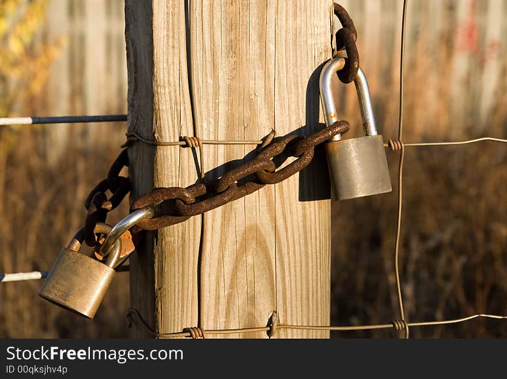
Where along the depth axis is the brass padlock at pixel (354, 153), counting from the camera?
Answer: The brass padlock at pixel (354, 153) sits about 72.8 cm away.
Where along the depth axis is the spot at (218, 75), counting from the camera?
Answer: The spot at (218, 75) sits about 70.9 cm away.
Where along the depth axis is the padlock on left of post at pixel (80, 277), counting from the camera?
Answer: The padlock on left of post at pixel (80, 277) sits about 72.4 cm away.
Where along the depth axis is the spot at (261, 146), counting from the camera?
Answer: The spot at (261, 146) sits about 72.0 cm away.
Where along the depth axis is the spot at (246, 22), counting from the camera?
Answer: The spot at (246, 22) sits about 70.9 cm away.
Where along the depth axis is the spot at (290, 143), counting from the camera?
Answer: The spot at (290, 143) sits about 72.0 cm away.
